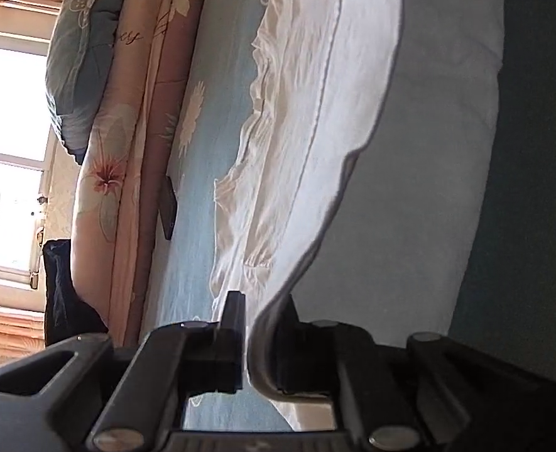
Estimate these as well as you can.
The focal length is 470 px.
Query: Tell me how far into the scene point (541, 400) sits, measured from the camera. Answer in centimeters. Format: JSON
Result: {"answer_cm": 6.6}
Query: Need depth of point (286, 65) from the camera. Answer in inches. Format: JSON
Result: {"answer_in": 17.0}
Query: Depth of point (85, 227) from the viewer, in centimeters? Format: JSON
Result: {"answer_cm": 100.5}
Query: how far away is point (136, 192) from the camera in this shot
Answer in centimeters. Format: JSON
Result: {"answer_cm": 102.0}
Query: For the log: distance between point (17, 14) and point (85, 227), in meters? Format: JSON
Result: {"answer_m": 1.940}
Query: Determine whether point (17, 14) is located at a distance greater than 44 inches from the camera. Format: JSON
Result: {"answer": true}
